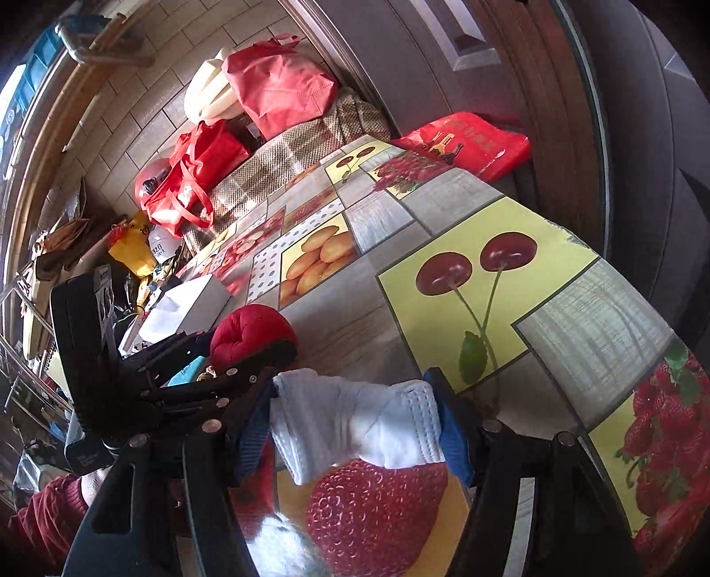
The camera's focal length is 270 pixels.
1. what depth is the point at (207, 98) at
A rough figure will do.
Around 59 centimetres.
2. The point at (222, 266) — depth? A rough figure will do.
Approximately 49 centimetres.
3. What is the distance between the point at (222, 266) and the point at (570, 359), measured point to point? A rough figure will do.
Approximately 53 centimetres.
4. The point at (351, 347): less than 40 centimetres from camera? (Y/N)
Y
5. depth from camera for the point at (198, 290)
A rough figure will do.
Roughly 35 centimetres from the viewpoint.
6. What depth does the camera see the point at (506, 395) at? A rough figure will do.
10 centimetres.
